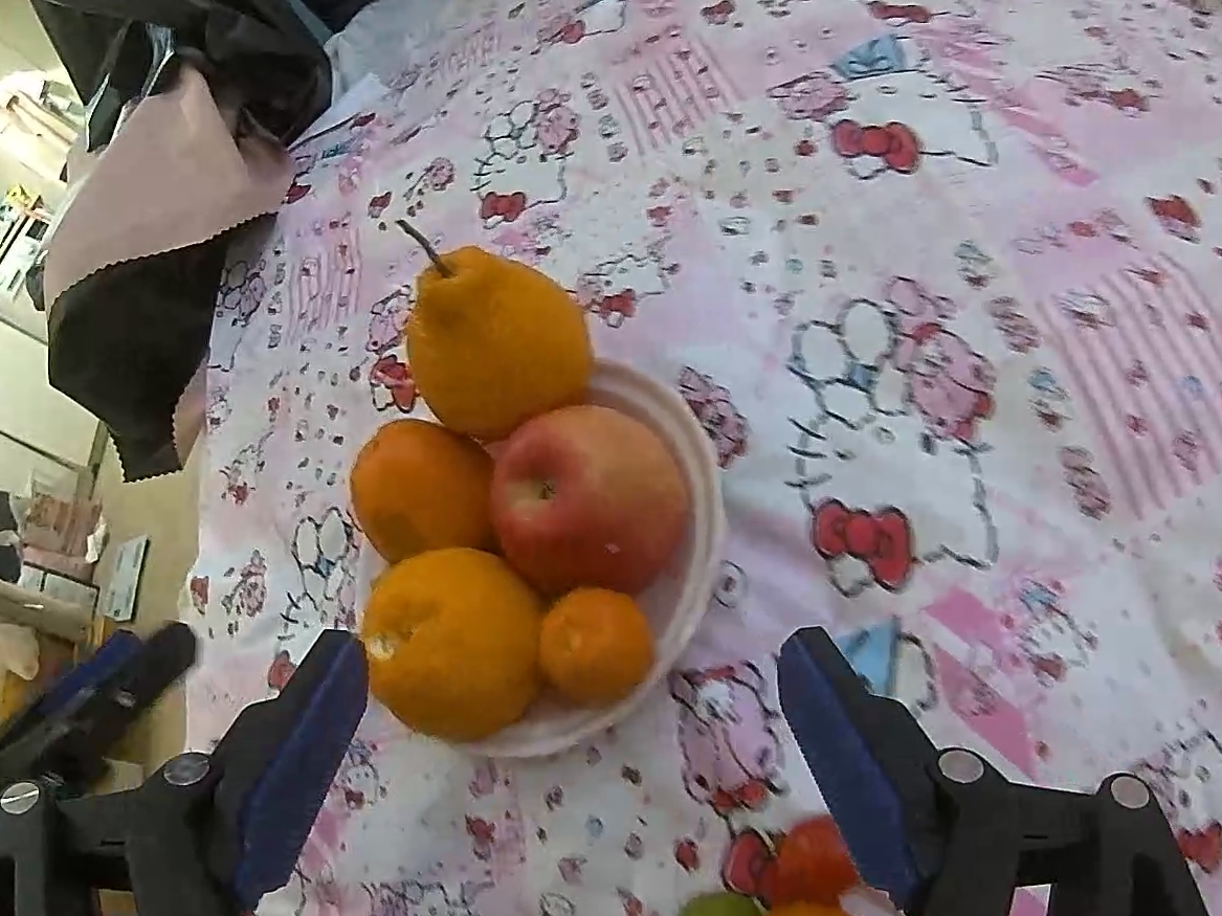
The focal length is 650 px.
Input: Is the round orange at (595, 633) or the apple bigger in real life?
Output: The apple.
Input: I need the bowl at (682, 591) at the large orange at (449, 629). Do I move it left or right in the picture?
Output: Left.
